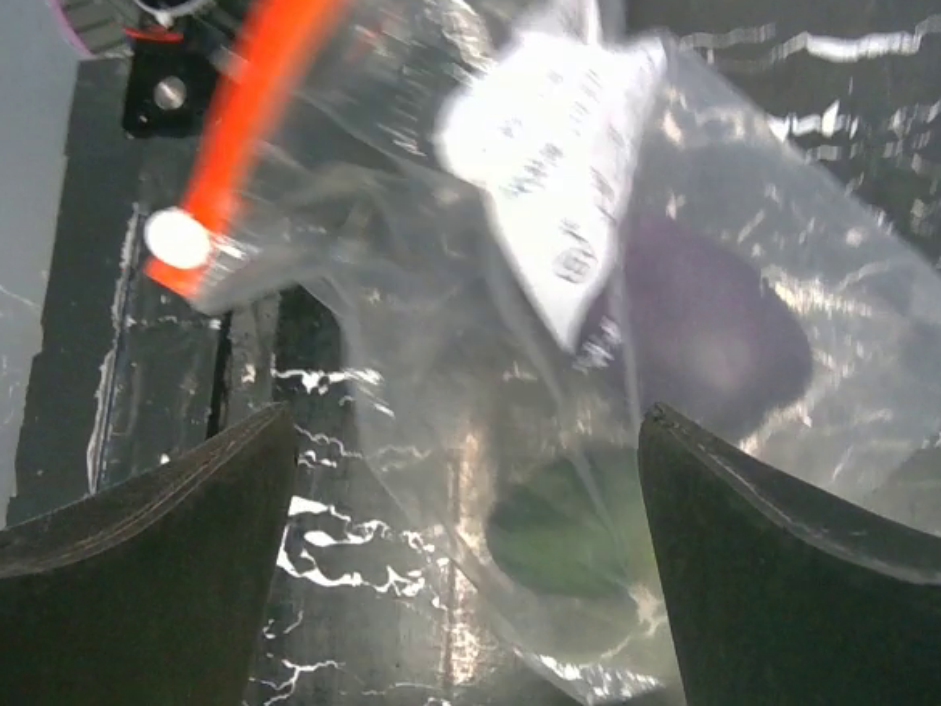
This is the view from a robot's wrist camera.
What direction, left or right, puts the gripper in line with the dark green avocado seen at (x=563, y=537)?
That's right.
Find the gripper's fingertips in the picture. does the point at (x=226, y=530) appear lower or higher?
The point at (x=226, y=530) is lower in the picture.
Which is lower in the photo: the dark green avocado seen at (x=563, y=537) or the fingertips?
The dark green avocado seen at (x=563, y=537) is lower in the photo.
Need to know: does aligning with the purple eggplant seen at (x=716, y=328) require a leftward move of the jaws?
no
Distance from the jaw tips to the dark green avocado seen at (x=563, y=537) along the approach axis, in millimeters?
About 45mm.
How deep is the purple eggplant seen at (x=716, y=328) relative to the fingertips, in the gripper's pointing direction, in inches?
About 4.5in along the axis.
